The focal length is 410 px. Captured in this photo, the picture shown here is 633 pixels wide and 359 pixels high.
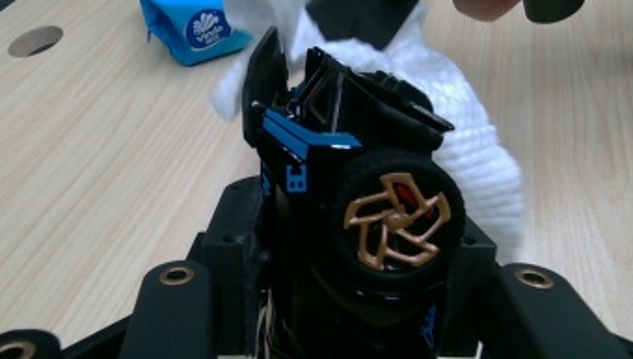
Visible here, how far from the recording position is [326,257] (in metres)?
0.074

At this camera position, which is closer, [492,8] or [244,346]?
[244,346]

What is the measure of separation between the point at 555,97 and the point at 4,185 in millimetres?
354

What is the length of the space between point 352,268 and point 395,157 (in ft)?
0.068

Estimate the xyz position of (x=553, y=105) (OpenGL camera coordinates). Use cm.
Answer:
(14.6, 4.6, -25.7)

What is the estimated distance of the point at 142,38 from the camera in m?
0.339

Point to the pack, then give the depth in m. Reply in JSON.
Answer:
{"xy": [188, 8], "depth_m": 0.274}

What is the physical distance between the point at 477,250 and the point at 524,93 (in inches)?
8.92

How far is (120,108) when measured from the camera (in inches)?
11.18

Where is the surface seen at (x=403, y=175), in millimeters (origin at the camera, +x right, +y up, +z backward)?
(15, 1, -69)

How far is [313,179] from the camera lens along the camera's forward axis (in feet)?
0.243

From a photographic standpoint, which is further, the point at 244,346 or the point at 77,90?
the point at 77,90

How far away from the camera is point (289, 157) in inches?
2.97

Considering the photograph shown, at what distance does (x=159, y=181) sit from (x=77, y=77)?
14.7 centimetres

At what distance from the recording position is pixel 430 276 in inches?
2.87

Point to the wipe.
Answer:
(460,127)

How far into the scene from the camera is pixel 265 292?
0.272 ft

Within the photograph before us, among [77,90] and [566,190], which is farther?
[77,90]

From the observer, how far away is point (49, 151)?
26.3 centimetres
